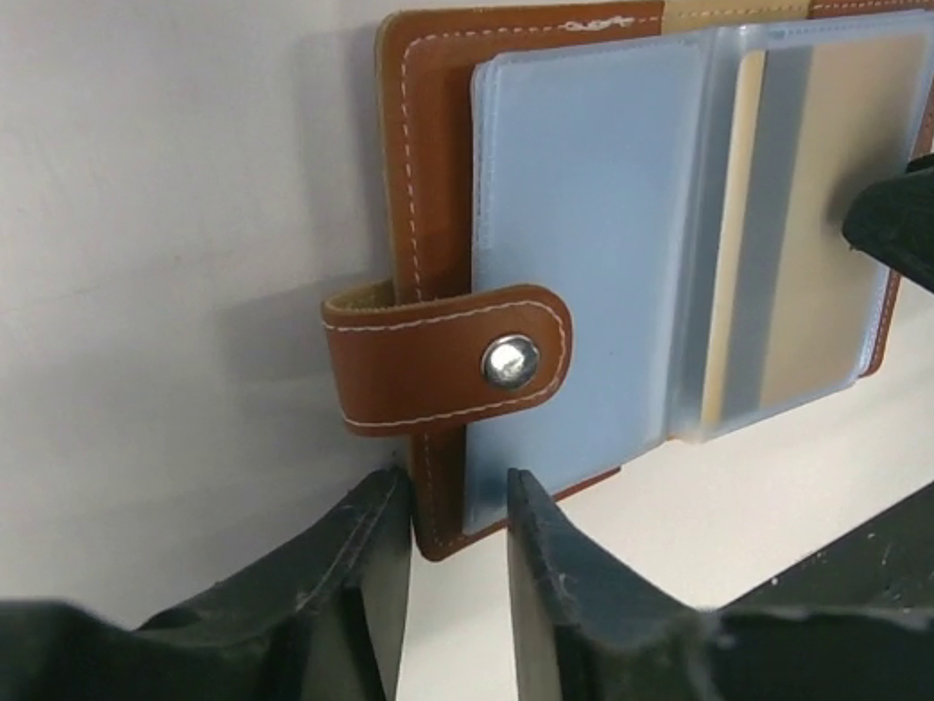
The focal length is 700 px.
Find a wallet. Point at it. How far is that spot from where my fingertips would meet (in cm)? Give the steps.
Where the fingertips would meet: pixel (459, 476), depth ≈ 15.0 cm
Wallet: pixel (678, 293), depth ≈ 15.3 cm
Forward = object depth - fingertip depth = 15.3 - 15.0 = 0.3 cm
Right of the fingertips ≈ 4.8 cm
Down from the fingertips ≈ -3.9 cm
Distance = sqrt(forward^2 + right^2 + down^2) = sqrt(0.3^2 + 4.8^2 + (-3.9)^2) = 6.2 cm
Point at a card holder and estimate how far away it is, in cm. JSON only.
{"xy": [407, 337], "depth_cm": 10.5}
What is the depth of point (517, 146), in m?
0.11
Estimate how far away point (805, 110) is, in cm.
14.3
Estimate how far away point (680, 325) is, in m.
0.16
